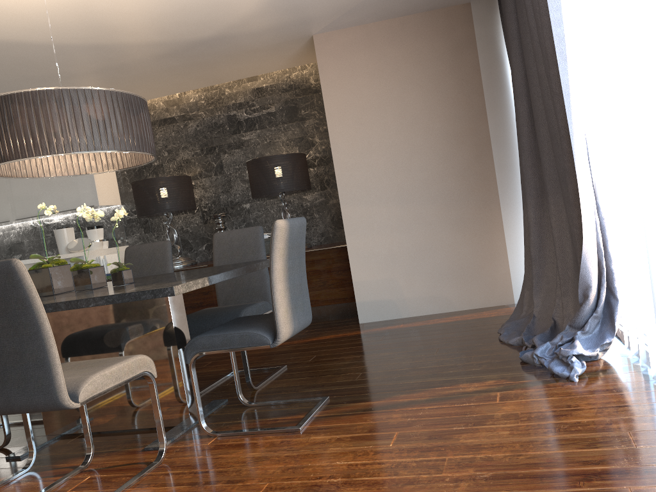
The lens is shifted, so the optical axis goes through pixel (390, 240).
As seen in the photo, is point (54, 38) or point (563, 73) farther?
point (54, 38)

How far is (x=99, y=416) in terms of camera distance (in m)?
2.96

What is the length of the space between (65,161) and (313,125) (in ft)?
10.7

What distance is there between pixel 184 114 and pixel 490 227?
11.9ft

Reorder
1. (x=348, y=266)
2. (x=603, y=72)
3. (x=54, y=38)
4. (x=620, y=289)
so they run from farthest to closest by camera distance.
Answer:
(x=348, y=266), (x=54, y=38), (x=620, y=289), (x=603, y=72)

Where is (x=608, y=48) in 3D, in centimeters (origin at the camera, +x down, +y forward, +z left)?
(-82, 239, -93)

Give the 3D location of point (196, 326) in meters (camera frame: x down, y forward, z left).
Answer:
(0.51, 3.32, 1.14)

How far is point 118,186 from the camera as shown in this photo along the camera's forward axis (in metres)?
6.41

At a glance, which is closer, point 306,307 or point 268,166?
point 306,307

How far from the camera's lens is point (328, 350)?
13.3 ft

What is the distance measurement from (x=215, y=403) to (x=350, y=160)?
7.83 feet

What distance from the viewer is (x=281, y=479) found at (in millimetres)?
2101

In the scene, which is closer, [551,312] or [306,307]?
[306,307]

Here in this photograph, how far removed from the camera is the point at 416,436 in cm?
230

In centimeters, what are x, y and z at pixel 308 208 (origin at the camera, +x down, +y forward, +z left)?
(-34, 594, 86)

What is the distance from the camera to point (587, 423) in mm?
2169

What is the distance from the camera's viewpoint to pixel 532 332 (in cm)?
350

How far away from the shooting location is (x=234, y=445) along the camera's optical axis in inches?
99.0

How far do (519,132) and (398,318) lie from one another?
1.96 meters

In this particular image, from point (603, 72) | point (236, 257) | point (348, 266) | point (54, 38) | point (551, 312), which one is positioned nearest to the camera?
point (603, 72)

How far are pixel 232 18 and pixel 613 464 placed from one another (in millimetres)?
3805

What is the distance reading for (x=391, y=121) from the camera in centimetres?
474

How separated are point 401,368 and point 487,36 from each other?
2828mm
